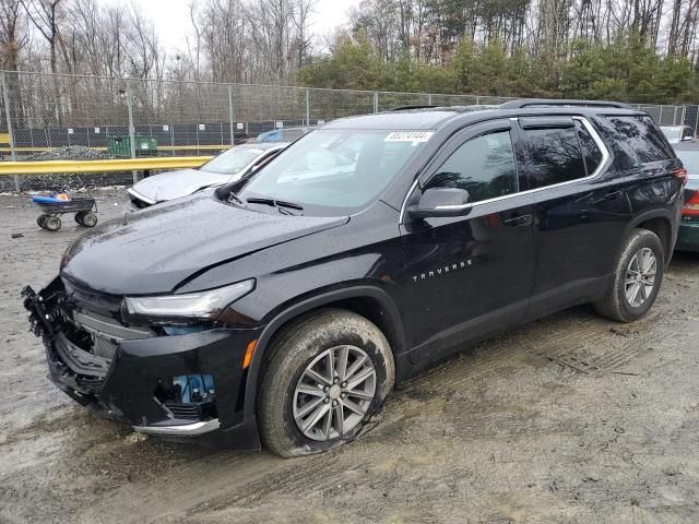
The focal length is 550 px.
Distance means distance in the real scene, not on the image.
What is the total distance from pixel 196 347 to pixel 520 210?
231 cm

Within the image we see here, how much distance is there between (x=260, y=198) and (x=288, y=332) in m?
1.17

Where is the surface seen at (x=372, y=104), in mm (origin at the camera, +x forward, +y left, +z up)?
(18547, -786, 5281)

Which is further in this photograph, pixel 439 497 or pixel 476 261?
pixel 476 261

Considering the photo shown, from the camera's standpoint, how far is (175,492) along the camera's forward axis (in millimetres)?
2750

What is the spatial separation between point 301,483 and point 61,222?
9.18 meters

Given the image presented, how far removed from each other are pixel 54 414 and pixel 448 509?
2.47 metres

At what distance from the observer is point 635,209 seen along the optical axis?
4523 mm

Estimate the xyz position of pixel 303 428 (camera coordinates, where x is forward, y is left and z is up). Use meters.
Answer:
(2.93, 0.25, -0.88)

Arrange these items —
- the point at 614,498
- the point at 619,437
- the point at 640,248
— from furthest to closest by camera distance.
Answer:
the point at 640,248 > the point at 619,437 > the point at 614,498

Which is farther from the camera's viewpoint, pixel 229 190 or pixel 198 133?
pixel 198 133

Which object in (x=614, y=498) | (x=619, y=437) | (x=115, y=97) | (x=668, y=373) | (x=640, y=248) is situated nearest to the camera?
(x=614, y=498)

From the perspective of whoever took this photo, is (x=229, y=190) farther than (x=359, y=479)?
Yes

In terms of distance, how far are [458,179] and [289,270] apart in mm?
1344

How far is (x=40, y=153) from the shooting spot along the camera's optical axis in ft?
47.6

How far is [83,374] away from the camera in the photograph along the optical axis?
280cm

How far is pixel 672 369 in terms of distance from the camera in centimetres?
405

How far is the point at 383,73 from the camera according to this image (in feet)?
101

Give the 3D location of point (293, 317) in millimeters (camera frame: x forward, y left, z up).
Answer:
(2771, 281, -276)

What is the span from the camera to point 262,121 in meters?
16.9

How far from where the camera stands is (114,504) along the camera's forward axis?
2.66 m

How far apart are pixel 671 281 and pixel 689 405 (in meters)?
3.17

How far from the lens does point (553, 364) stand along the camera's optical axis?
4148mm
